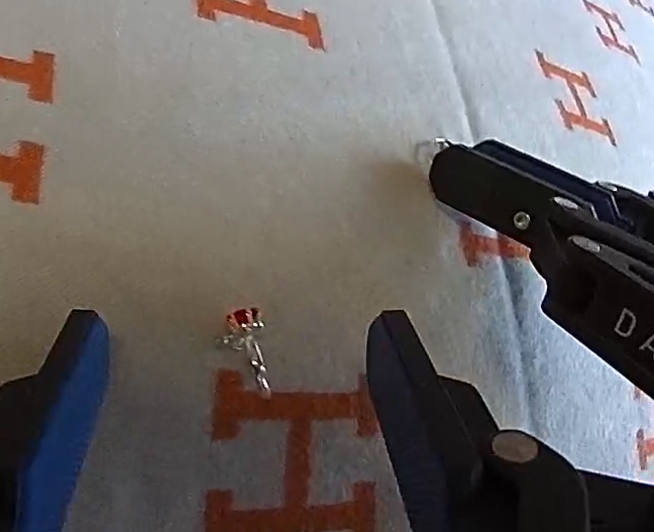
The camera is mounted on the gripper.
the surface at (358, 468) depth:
152 millimeters.
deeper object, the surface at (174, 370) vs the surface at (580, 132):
The surface at (580, 132).
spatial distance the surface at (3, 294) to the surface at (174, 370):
41 millimeters.
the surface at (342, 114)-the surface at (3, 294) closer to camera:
The surface at (3, 294).
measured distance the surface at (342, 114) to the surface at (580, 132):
140 millimeters.
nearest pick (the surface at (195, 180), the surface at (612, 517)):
The surface at (612, 517).
